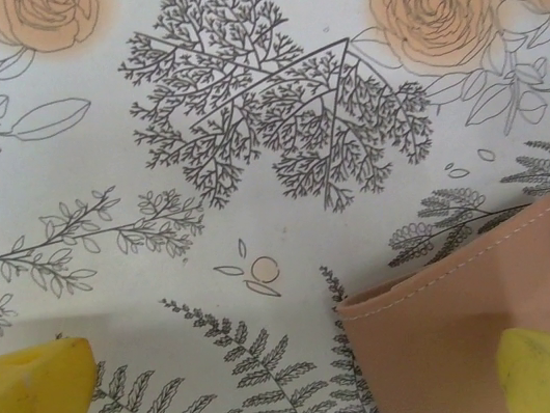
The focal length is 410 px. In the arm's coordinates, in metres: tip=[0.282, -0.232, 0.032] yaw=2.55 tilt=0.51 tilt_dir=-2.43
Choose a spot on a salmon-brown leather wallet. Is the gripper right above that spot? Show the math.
Salmon-brown leather wallet: pixel (424, 330)
Spot straight below the gripper: (285, 334)
Gap right in the image ~ 0.034 m
Gap up in the image ~ 0.003 m
Image right, in the arm's axes = (cos(yaw), sin(yaw)) = (cos(2.55), sin(2.55)) = (-0.830, 0.558)
Image up, in the arm's axes = (-sin(yaw), cos(yaw)) = (-0.558, -0.830)
Move = gap right * image right + gap up * image up = 0.034 * (-0.830, 0.558) + 0.003 * (-0.558, -0.830) = (-0.030, 0.016) m
Target = tip + move = (0.282, -0.232) + (-0.030, 0.016) = (0.252, -0.216) m
Length of the move = sqrt((-0.030)**2 + 0.016**2) = 0.034 m
Lined up (within 0.02 m)? 0.034 >= 0.02, so no
